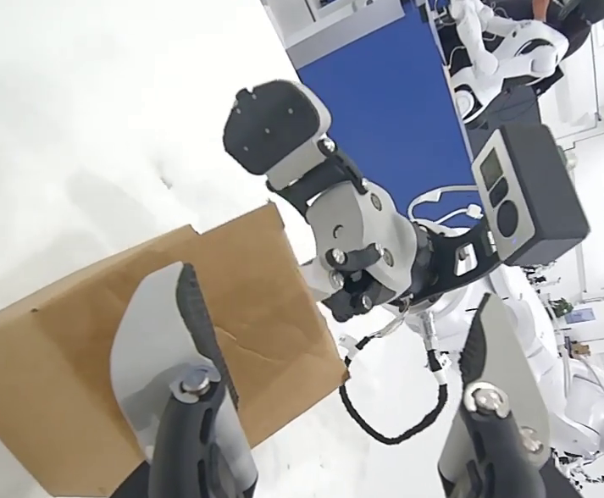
How much is the distance from the surface at [241, 368] to the surface at [25, 20]? Use cm.
22.5 cm
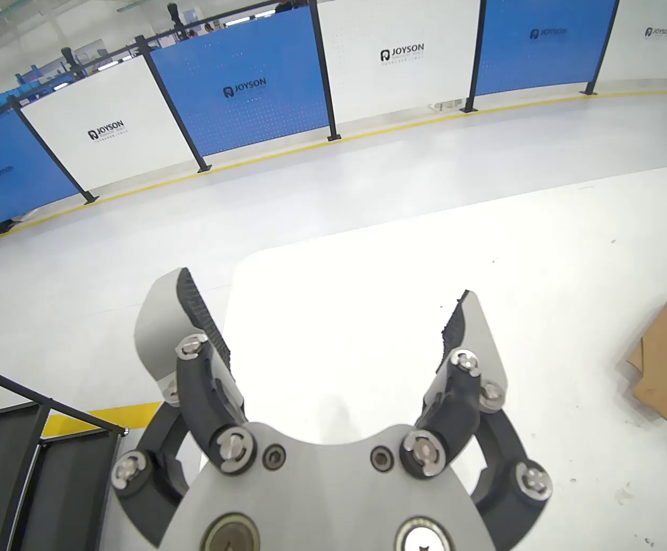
How much is the distance from the surface at [303, 217] to the surface at [108, 97]? Use cm.
225.6 cm
